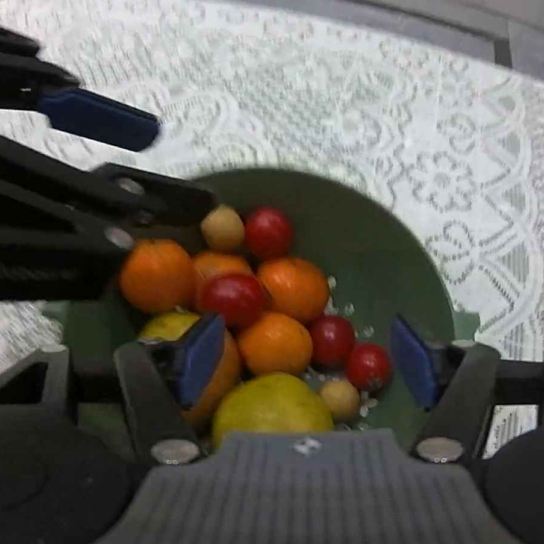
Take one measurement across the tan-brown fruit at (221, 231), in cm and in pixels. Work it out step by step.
Actual size ≈ 2.5 cm
Endpoints: (205, 241), (242, 220)
Size in the image = √((242 − 205)² + (241 − 220)²) = 43 px
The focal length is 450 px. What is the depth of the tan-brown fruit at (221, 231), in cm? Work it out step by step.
Distance = focal length × actual size ÷ size in the image = 450 × 2.5 ÷ 43 = 26.2 cm
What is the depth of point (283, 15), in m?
0.53
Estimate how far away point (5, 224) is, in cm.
8.5
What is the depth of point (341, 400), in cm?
23.4
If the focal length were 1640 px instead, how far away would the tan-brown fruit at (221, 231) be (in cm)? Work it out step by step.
Distance = focal length × actual size ÷ size in the image = 1640 × 2.5 ÷ 43 = 95.3 cm
